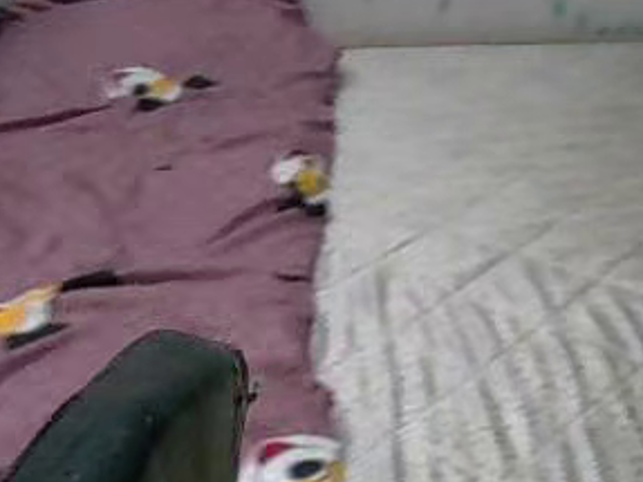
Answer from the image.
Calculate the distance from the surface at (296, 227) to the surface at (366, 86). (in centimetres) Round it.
44 cm or so.
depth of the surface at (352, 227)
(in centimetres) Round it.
Close to 93 cm.
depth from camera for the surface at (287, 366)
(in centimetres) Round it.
Maybe 69 cm.
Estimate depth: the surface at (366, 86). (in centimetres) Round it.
Roughly 128 cm from the viewpoint.
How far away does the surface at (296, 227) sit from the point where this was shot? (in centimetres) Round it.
About 90 cm from the camera.
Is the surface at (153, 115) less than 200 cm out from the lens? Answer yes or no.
yes
